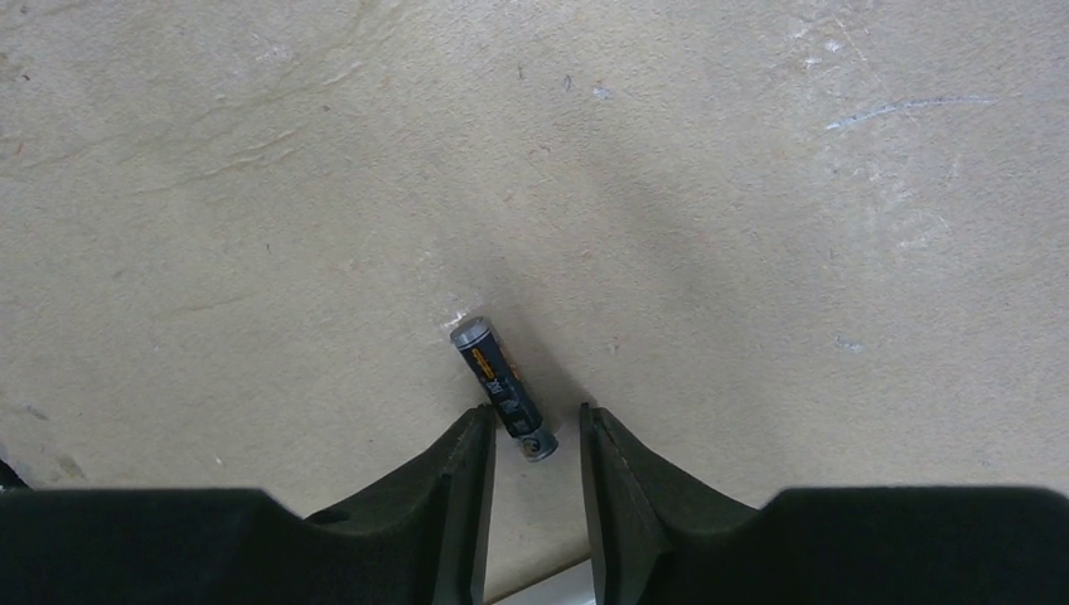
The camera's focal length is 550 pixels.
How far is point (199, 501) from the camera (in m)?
0.03
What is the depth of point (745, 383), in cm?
14.7
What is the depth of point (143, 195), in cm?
14.1
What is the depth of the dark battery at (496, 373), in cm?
15.4
